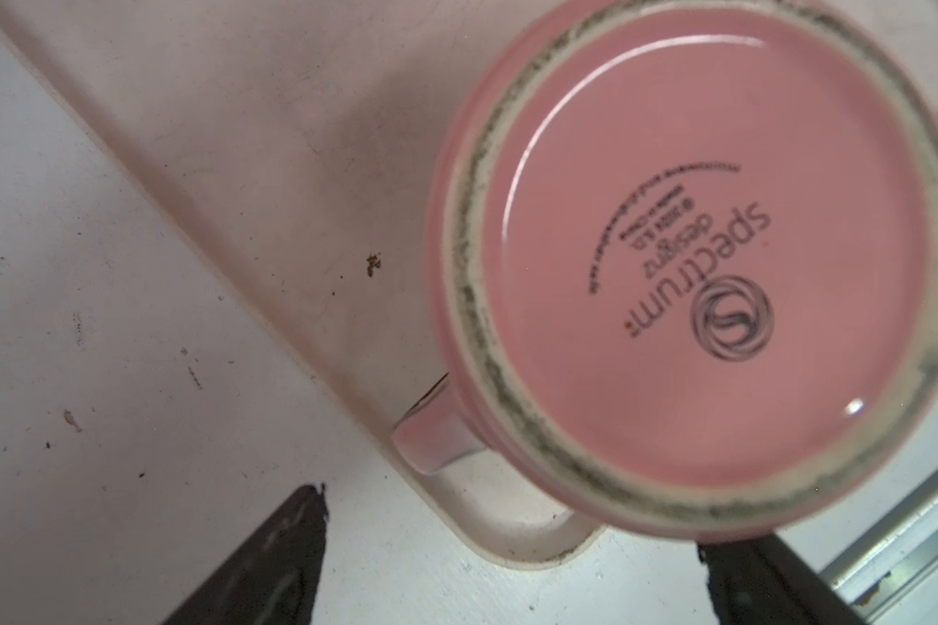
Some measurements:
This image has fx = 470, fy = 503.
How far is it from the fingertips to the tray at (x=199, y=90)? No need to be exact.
20 centimetres.
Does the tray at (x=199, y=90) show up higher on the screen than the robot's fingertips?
Yes.
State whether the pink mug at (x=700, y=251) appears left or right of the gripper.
Right.
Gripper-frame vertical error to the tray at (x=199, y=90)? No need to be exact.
Up by 6 centimetres.
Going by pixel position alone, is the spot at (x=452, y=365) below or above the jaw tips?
Above.
